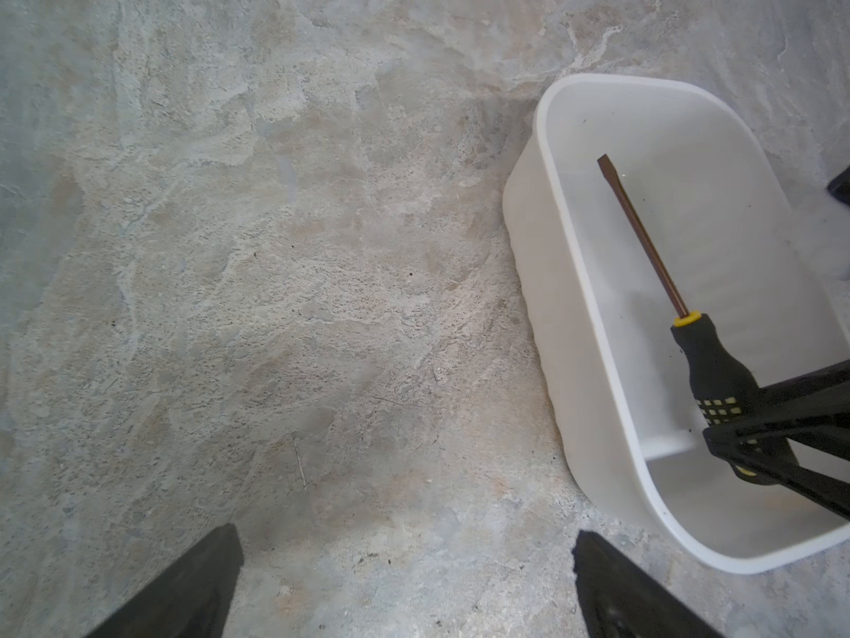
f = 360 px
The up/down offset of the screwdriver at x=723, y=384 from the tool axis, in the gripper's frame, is 0.035 metres down.
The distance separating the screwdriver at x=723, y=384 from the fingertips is 0.211 metres.
